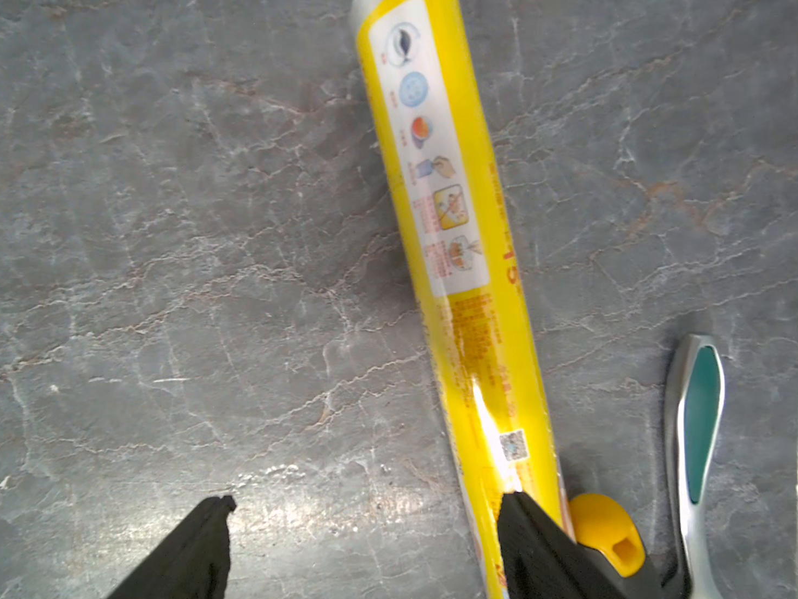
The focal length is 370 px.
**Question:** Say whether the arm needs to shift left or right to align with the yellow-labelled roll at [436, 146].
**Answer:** It's right for the yellow-labelled roll at [436, 146].

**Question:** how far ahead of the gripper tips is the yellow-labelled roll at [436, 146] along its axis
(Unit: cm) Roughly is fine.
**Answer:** Around 7 cm forward.

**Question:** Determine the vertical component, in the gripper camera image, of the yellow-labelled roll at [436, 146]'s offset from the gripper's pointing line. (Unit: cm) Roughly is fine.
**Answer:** Around 8 cm up, I think.

